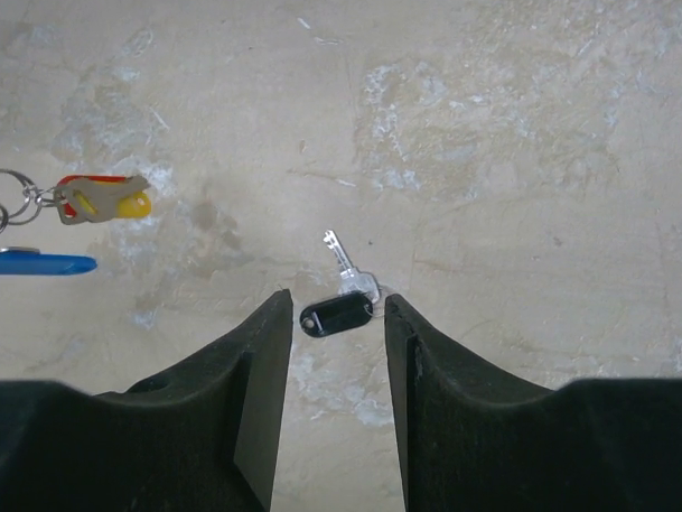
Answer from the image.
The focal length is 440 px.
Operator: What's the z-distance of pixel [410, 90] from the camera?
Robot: 25 cm.
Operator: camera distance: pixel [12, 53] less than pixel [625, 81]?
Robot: No.
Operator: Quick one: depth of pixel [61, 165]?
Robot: 32 cm.
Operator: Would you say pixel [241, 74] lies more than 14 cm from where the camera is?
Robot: Yes.
